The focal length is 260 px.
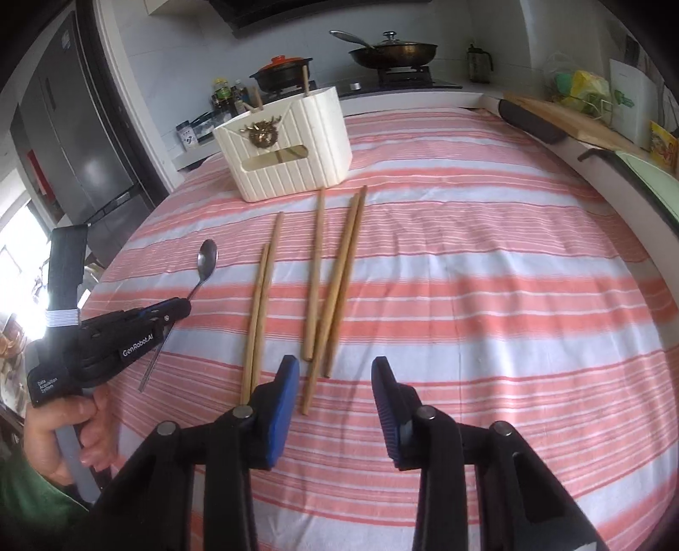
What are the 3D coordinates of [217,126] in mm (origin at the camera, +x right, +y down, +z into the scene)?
(-478, -678, 821)

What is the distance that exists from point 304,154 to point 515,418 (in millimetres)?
332

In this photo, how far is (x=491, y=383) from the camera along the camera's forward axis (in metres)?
0.13

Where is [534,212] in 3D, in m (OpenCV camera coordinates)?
(0.211, -0.086, 0.207)

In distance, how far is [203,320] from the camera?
0.707ft

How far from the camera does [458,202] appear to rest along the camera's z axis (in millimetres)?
243

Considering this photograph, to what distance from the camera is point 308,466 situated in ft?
0.40

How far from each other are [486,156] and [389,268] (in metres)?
0.27

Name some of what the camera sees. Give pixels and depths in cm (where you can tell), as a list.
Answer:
- spoon [206, 260]: 25.7 cm
- pan [392, 51]
- fridge [80, 140]
- cutting board [564, 118]

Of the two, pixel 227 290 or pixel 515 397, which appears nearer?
pixel 515 397

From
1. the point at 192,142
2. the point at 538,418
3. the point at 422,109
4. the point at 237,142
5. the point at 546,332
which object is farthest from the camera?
the point at 192,142

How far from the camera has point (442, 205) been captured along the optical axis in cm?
24.5

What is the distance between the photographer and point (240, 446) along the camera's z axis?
6.1cm

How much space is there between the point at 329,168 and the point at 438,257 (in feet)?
0.61

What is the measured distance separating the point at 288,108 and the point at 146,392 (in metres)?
0.33

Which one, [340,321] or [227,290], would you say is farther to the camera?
[227,290]

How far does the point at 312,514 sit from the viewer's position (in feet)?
0.33

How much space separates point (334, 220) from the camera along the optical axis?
0.874 feet
